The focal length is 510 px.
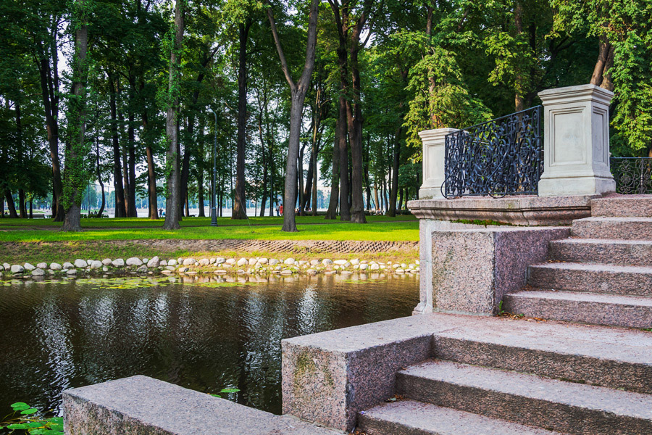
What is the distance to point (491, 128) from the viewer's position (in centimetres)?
750

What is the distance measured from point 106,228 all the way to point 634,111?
23.4 metres

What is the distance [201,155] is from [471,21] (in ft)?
93.6

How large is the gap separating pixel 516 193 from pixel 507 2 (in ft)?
63.3

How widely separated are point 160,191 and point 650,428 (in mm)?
27873

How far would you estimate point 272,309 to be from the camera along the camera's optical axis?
1038cm

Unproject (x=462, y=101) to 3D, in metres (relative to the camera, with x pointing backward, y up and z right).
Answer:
(-22.09, 5.00, 5.87)

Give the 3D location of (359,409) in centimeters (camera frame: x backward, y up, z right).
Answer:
(-304, -113, 20)

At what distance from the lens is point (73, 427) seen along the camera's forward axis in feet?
11.1

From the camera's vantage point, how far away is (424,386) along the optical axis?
3.21 metres

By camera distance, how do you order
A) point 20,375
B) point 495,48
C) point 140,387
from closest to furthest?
point 140,387
point 20,375
point 495,48

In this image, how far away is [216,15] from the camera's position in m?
28.8

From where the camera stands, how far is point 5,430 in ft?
15.4

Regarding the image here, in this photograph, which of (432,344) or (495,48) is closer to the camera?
(432,344)

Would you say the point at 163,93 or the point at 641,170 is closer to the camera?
the point at 641,170

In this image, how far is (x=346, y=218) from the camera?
31859 millimetres

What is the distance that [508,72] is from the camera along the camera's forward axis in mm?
22016

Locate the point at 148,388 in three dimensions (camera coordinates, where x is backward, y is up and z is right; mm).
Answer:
(-3393, -1130, -1169)

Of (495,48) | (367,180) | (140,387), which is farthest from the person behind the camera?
(367,180)

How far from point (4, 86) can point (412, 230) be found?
18244 mm

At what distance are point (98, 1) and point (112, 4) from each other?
1776 millimetres

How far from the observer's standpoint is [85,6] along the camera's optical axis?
21.9 meters

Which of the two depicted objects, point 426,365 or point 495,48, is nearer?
point 426,365
